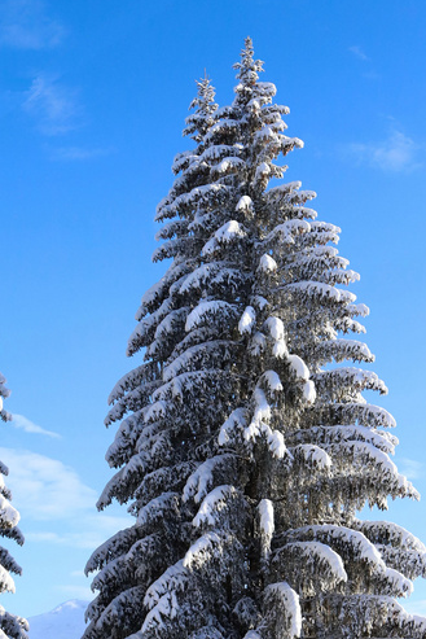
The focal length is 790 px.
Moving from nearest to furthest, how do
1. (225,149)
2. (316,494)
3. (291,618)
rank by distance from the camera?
(291,618)
(316,494)
(225,149)

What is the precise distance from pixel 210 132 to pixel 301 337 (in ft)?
15.3

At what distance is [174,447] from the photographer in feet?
44.5

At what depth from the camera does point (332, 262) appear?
13.9 m

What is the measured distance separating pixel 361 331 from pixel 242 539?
4310 mm

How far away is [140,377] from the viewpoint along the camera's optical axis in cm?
1527

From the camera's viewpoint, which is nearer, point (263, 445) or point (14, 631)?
point (263, 445)

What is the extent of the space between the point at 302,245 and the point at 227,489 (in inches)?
193

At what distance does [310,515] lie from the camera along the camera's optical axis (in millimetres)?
12688

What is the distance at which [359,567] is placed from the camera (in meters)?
11.7

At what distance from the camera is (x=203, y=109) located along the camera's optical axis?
670 inches

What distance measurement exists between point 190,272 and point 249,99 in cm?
412

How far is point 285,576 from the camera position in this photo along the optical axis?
11.6m

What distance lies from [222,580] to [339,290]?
5.08 meters

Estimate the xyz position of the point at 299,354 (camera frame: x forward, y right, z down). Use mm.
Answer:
(13740, 1501, 621)

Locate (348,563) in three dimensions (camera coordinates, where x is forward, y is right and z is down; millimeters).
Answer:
(11773, 2059, 3687)

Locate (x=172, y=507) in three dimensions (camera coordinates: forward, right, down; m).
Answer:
(12.80, -0.66, 3.08)

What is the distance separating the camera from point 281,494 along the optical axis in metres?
12.6

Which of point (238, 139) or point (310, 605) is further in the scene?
point (238, 139)

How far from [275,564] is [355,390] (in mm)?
3286

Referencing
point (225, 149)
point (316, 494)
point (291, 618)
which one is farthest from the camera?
point (225, 149)

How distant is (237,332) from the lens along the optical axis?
13.5m
